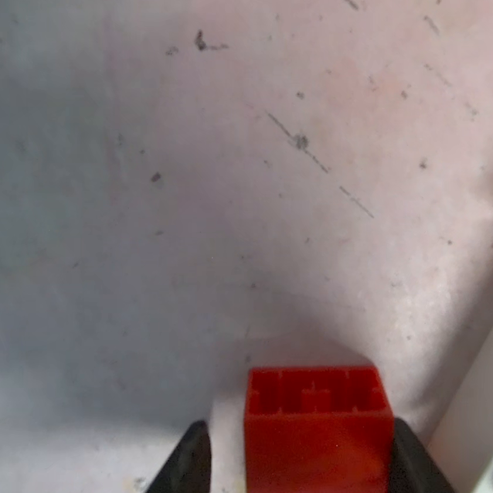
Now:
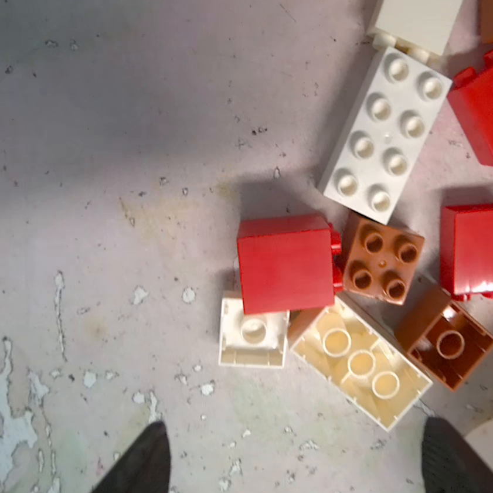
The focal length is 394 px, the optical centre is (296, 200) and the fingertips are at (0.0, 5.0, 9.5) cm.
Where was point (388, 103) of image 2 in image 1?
out of view
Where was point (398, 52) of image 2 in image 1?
out of view
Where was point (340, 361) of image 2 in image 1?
out of view
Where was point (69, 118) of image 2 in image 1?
out of view
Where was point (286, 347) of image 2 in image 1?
out of view
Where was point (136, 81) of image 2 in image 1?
[73, 341]
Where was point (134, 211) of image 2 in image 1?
out of view
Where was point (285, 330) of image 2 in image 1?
out of view
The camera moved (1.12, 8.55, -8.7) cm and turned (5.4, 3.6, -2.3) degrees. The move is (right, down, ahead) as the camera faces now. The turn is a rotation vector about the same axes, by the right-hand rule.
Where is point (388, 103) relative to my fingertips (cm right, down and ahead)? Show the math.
Same point in image 1: out of view, so can't triangulate
Depth ≈ 16.3 cm
Right of the camera ≈ 3.8 cm
Down from the camera ≈ -3.8 cm
From the fingertips = (right, down, depth) - fingertips = (3.8, -3.8, 16.3) - (0.0, 5.0, 9.5) = (3.8, -8.8, 6.8) cm
Between the fingers? no
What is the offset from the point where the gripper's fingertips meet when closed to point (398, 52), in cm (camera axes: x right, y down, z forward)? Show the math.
Same point in image 1: out of view, so can't triangulate
Depth ≈ 16.4 cm
Right of the camera ≈ 4.3 cm
Down from the camera ≈ -5.8 cm
From the fingertips = (right, down, depth) - fingertips = (4.3, -5.8, 16.4) - (0.0, 5.0, 9.5) = (4.3, -10.8, 6.9) cm
Between the fingers? no
